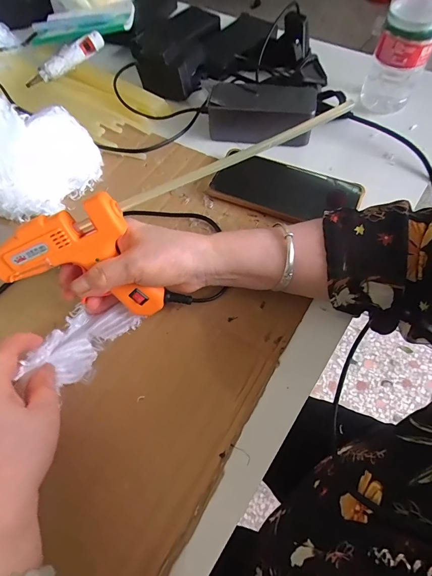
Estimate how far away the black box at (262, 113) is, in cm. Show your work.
Edge pixels: (207, 109), (315, 114)
True span ~ 13.6 cm
Apparent span = sqrt((315 - 207)**2 + (114 - 109)**2) = 108 px
Focal length ~ 330 px
Depth = focal length * true span / apparent span = 330 * 13.6 / 108 = 41.6 cm
